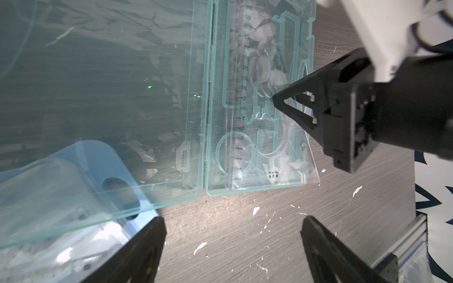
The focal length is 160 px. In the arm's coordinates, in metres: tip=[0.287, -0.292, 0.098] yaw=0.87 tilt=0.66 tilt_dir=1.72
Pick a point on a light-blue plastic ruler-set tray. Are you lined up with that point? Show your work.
Light-blue plastic ruler-set tray: pixel (140, 118)
Spot straight below the gripper: (193, 189)
Offset right in the image ~ -0.049 m
Offset up in the image ~ 0.067 m
Image right, in the arm's axes = (cos(yaw), sin(yaw)) = (cos(0.87), sin(0.87)) = (0.645, 0.764)
Image up, in the arm's axes = (-sin(yaw), cos(yaw)) = (-0.764, 0.645)
Move = offset right * image right + offset up * image up = -0.049 * (0.645, 0.764) + 0.067 * (-0.764, 0.645) = (-0.083, 0.006) m
Target = tip + move = (0.287, -0.292) + (-0.083, 0.006) = (0.204, -0.286) m
Length of the move = sqrt((-0.083)**2 + 0.006**2) = 0.083 m
Lined up (within 0.02 m)? 0.083 >= 0.02, so no
